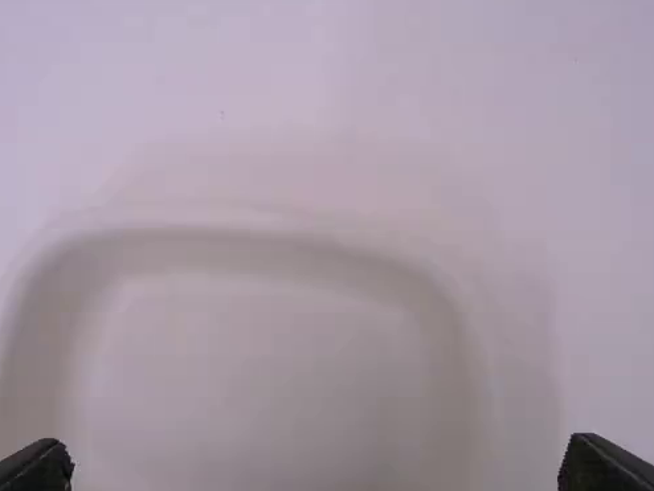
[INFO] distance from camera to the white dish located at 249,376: 22 centimeters
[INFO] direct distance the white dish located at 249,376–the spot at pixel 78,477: 8 centimeters
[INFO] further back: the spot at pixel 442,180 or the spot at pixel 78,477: the spot at pixel 442,180
